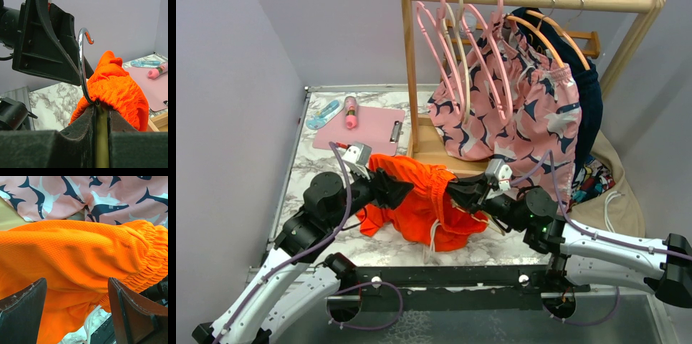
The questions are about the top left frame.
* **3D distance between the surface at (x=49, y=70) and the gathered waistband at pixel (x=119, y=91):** 112 mm
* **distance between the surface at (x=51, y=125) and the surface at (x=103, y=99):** 445 mm
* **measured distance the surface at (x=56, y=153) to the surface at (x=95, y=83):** 115 mm
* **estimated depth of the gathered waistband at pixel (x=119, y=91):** 131 mm
